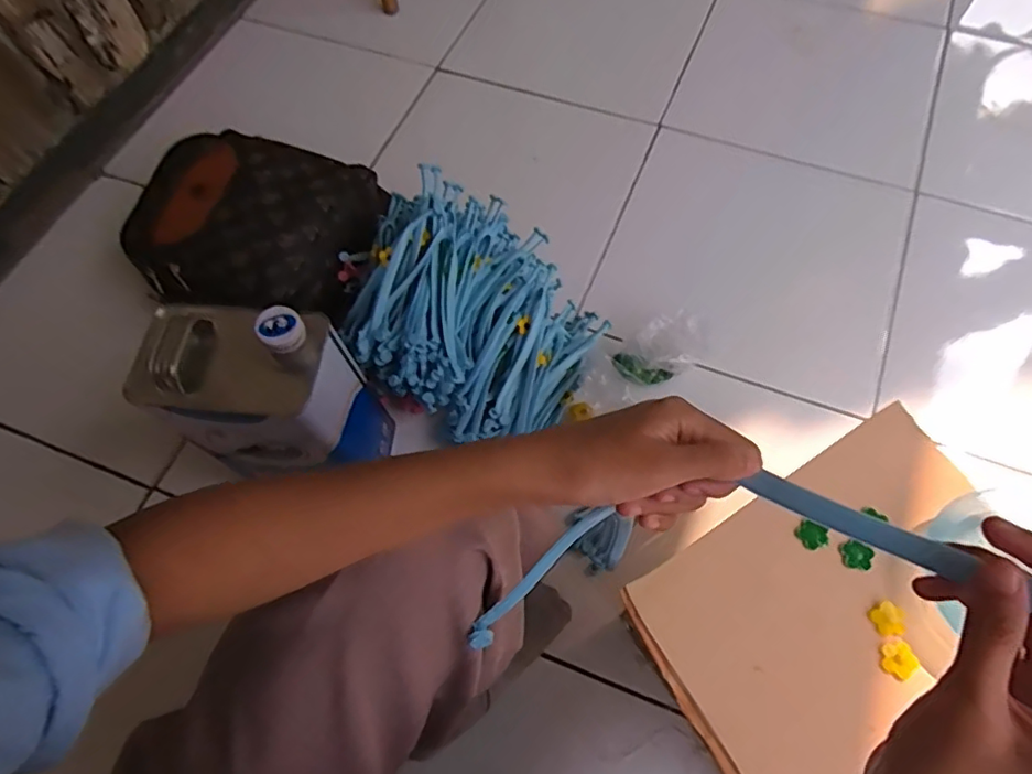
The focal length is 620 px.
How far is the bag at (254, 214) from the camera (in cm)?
80.0
